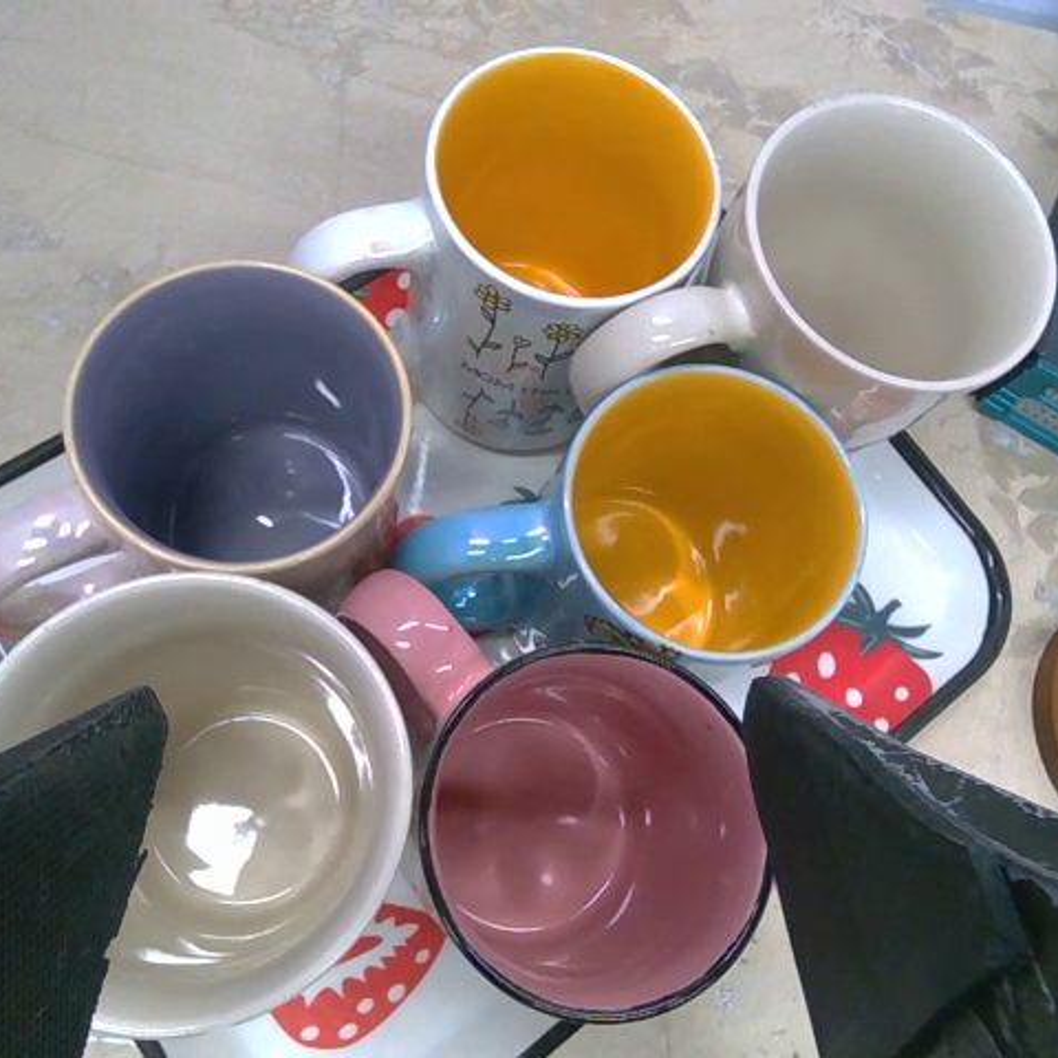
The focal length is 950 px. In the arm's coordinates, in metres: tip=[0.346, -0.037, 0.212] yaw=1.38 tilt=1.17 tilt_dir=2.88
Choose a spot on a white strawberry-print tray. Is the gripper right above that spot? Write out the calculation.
White strawberry-print tray: at (946, 552)
Going straight down, the gripper lands at: (423, 751)
Gap right in the picture ≈ 0.218 m
Gap up in the picture ≈ 0.095 m
Picture right, in the arm's axes = (cos(yaw), sin(yaw)) = (cos(1.38), sin(1.38)) = (0.190, 0.982)
Picture up, in the arm's axes = (-sin(yaw), cos(yaw)) = (-0.982, 0.190)
Move = gap right × picture right + gap up × picture up = 0.218 × (0.190, 0.982) + 0.095 × (-0.982, 0.190) = (-0.052, 0.232) m
Target = tip + move = (0.346, -0.037) + (-0.052, 0.232) = (0.294, 0.195) m
Length of the move = √((-0.052)² + 0.232²) = 0.238 m
Lined up (within 0.02 m)? 0.238 ≥ 0.02, so no
